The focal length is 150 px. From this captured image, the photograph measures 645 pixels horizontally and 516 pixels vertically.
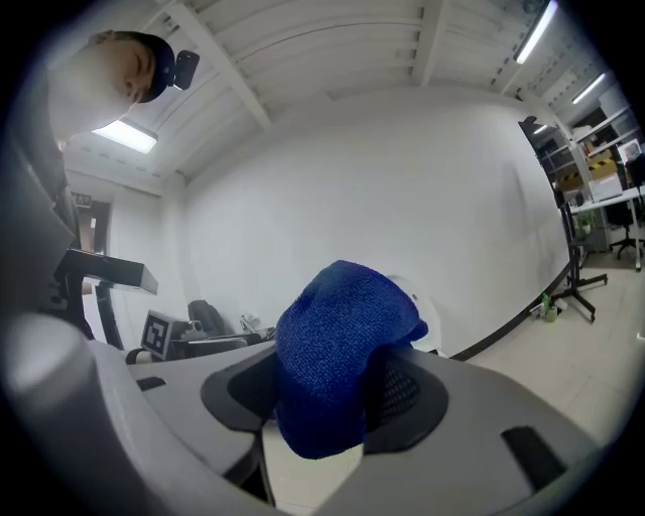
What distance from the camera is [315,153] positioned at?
114.3 centimetres

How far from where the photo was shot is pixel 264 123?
1192 millimetres

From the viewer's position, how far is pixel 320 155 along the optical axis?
113.5 centimetres

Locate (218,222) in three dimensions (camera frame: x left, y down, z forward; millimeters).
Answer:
(1040, -345, 1316)

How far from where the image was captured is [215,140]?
118.9 centimetres

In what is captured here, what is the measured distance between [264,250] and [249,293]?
39.8 cm

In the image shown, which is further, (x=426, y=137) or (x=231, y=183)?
(x=231, y=183)

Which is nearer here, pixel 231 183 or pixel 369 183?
pixel 369 183

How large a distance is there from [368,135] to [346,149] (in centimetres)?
25.6

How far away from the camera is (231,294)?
1.248 meters

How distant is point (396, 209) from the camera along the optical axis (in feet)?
3.382

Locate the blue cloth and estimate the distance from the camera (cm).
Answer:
(338, 353), 8.0 cm

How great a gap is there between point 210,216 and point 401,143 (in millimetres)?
1950

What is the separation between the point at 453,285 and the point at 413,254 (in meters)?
0.429

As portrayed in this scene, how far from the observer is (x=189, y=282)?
128.7 centimetres

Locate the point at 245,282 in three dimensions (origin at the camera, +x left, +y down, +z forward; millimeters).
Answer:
(669, 221, 1218)

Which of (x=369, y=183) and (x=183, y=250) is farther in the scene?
(x=183, y=250)

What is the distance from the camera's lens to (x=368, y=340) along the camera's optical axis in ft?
0.268
